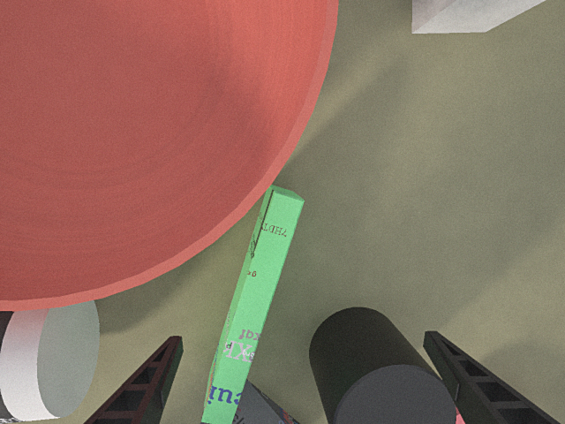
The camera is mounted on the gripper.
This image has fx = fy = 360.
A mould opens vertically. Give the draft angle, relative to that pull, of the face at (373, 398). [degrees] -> about 90°
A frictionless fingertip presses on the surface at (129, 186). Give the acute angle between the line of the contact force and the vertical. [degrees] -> about 28°
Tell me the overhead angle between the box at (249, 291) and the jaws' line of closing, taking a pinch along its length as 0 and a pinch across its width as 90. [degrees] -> about 72°
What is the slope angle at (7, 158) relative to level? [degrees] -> about 28°
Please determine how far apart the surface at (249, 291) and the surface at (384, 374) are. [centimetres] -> about 7.2 centimeters
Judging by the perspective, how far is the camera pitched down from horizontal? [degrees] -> about 80°
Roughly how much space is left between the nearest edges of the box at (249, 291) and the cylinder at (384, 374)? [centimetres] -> about 4.0 centimeters
